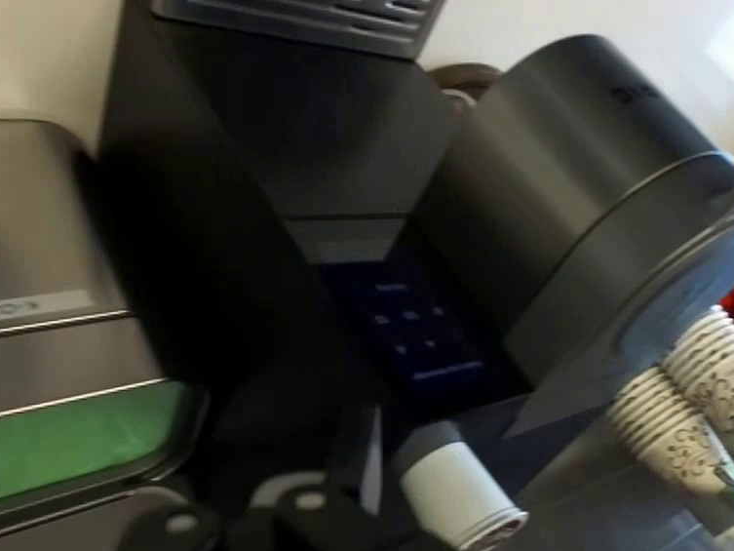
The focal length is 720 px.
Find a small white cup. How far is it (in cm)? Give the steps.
Position in the image: (458, 487)
Edges: (407, 439), (494, 545)
Apparent size = sqrt((494 - 407)^2 + (545 - 439)^2) = 137 px
Actual size ≈ 6.2 cm
Depth = focal length * actual size / apparent size = 720 * 6.2 / 137 = 32.6 cm
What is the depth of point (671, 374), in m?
0.800
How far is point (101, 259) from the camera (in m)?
0.403
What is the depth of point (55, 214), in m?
0.408
